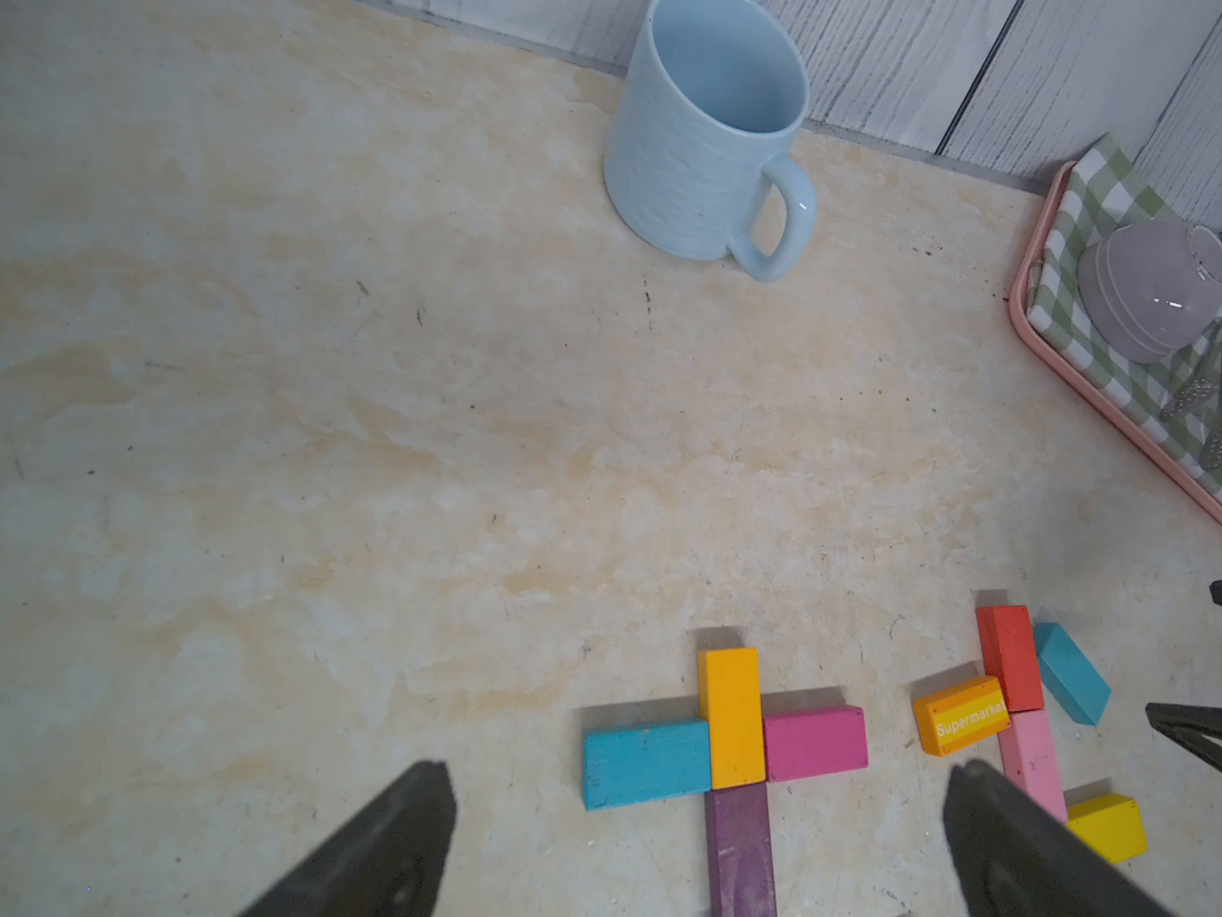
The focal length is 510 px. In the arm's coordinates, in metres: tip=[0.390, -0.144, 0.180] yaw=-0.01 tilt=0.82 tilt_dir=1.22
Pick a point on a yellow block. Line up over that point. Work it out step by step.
Yellow block: pixel (730, 695)
Where the gripper would land: (561, 694)
Gap right in the picture: about 0.081 m
Gap up in the picture: about -0.002 m
Picture right, in the arm's axes = (cos(yaw), sin(yaw)) = (cos(-0.01), sin(-0.01)) = (1.000, -0.010)
Picture up, in the arm's axes = (-sin(yaw), cos(yaw)) = (0.010, 1.000)
Move = gap right * picture right + gap up * picture up = 0.081 * (1.000, -0.010) + (-0.002) * (0.010, 1.000) = (0.081, -0.003) m
Goal = tip + move = (0.390, -0.144) + (0.081, -0.003) = (0.471, -0.147) m
Length of the move = sqrt(0.081^2 + (-0.003)^2) = 0.081 m
Lined up before the move (within 0.02 m)? 0.081 >= 0.02, so no
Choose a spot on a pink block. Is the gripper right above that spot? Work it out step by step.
Pink block: pixel (812, 740)
Where the gripper would land: (561, 694)
Gap right in the picture: about 0.126 m
Gap up in the picture: about -0.023 m
Picture right, in the arm's axes = (cos(yaw), sin(yaw)) = (cos(-0.01), sin(-0.01)) = (1.000, -0.010)
Picture up, in the arm's axes = (-sin(yaw), cos(yaw)) = (0.010, 1.000)
Move = gap right * picture right + gap up * picture up = 0.126 * (1.000, -0.010) + (-0.023) * (0.010, 1.000) = (0.126, -0.024) m
Goal = tip + move = (0.390, -0.144) + (0.126, -0.024) = (0.516, -0.168) m
Length of the move = sqrt(0.126^2 + (-0.024)^2) = 0.128 m
Lined up (within 0.02 m)? 0.128 >= 0.02, so no
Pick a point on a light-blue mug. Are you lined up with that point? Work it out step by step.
Light-blue mug: pixel (664, 166)
Where the gripper would land: (561, 694)
Gap right in the picture: about 0.030 m
Gap up in the picture: about 0.248 m
Picture right, in the arm's axes = (cos(yaw), sin(yaw)) = (cos(-0.01), sin(-0.01)) = (1.000, -0.010)
Picture up, in the arm's axes = (-sin(yaw), cos(yaw)) = (0.010, 1.000)
Move = gap right * picture right + gap up * picture up = 0.030 * (1.000, -0.010) + 0.248 * (0.010, 1.000) = (0.032, 0.248) m
Goal = tip + move = (0.390, -0.144) + (0.032, 0.248) = (0.422, 0.104) m
Length of the move = sqrt(0.032^2 + 0.248^2) = 0.250 m
Lined up (within 0.02 m)? 0.250 >= 0.02, so no
